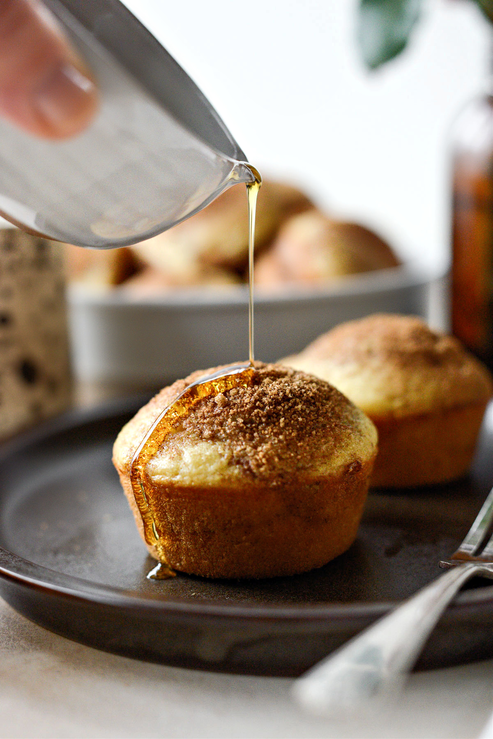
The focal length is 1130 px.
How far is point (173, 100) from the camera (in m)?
0.27
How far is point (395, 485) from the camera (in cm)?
39.4
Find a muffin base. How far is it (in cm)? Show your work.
Location: (256, 525)
Endpoints: (140, 534), (362, 512)
Size in the image = sqrt((362 - 140)^2 + (534 - 512)^2) = 223 px
True size: about 6.3 cm
Distance = focal length * true size / size in the image = 1130 * 6.3 / 223 = 31.9 cm
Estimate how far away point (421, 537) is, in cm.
34.6
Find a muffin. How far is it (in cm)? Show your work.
Location: (253, 475)
Endpoints: (128, 499), (375, 451)
Size in the image = sqrt((375 - 128)^2 + (499 - 451)^2) = 252 px
True size: about 7.1 cm
Distance = focal length * true size / size in the image = 1130 * 7.1 / 252 = 31.8 cm
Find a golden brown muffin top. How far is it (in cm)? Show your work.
Location: (256, 428)
Endpoints: (119, 435), (372, 424)
Size in the image = sqrt((372 - 119)^2 + (435 - 424)^2) = 253 px
True size: about 7.2 cm
Distance = focal length * true size / size in the image = 1130 * 7.2 / 253 = 32.2 cm
